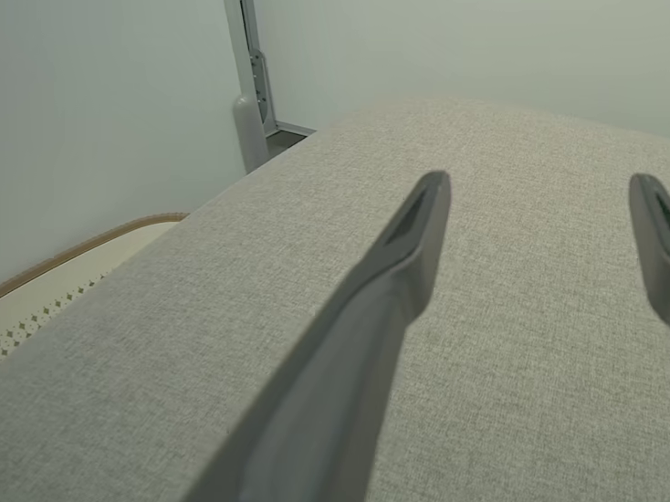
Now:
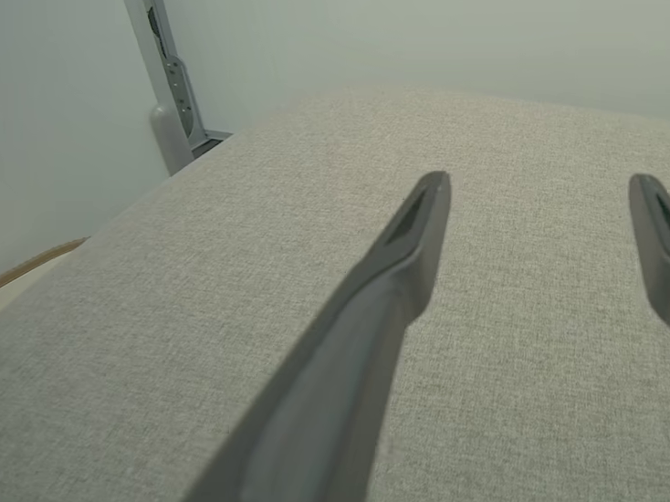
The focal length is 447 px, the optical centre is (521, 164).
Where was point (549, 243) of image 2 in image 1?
[622, 272]
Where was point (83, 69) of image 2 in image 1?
[180, 57]
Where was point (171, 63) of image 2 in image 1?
[253, 56]
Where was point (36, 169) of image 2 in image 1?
[129, 146]
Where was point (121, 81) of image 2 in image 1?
[212, 71]
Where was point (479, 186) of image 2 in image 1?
[552, 207]
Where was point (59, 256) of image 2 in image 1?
[139, 229]
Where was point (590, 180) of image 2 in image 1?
hidden
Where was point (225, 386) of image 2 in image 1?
hidden
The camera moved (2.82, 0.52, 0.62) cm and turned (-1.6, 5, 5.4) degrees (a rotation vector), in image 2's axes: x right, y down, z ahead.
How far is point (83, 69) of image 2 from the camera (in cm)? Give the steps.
In image 1: (180, 57)
Lens distortion: too large to triangulate
Depth ≈ 52.6 cm
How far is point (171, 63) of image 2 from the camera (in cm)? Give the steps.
In image 1: (253, 56)
Lens distortion: too large to triangulate
Depth ≈ 85.6 cm
